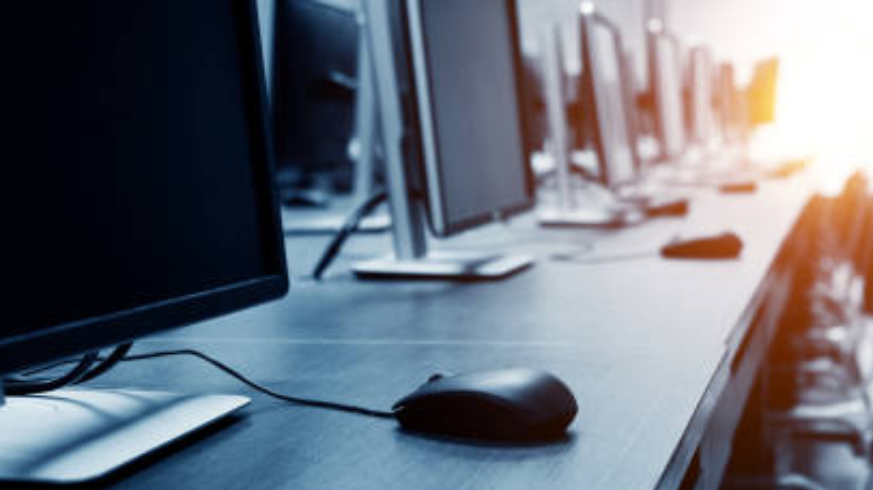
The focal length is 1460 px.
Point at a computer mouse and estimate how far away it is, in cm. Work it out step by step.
Pixel: (489, 405)
Edge pixels: (392, 407), (577, 405)
Size in pixels = sqrt((577 - 392)**2 + (407 - 405)**2) = 185 px
Actual size ~ 11.0 cm
Distance = focal length * actual size / size in pixels = 1460 * 11.0 / 185 = 86.8 cm
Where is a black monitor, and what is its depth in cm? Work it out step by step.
Pixel: (665, 89)
Edge pixels: (659, 22), (674, 157)
Size in pixels = sqrt((674 - 659)**2 + (157 - 22)**2) = 136 px
Actual size ~ 26.2 cm
Distance = focal length * actual size / size in pixels = 1460 * 26.2 / 136 = 281.3 cm
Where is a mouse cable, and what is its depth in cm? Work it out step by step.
Pixel: (263, 387)
Edge pixels: (123, 357), (392, 418)
Size in pixels = sqrt((392 - 123)**2 + (418 - 357)**2) = 276 px
Actual size ~ 17.3 cm
Distance = focal length * actual size / size in pixels = 1460 * 17.3 / 276 = 91.5 cm
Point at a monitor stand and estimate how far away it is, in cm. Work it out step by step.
Pixel: (444, 267)
Edge pixels: (353, 269), (532, 263)
Size in pixels = sqrt((532 - 353)**2 + (269 - 263)**2) = 179 px
Actual size ~ 18.4 cm
Distance = focal length * actual size / size in pixels = 1460 * 18.4 / 179 = 150.1 cm
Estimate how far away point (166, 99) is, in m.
0.91
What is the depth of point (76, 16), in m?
0.85
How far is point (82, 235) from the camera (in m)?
0.85
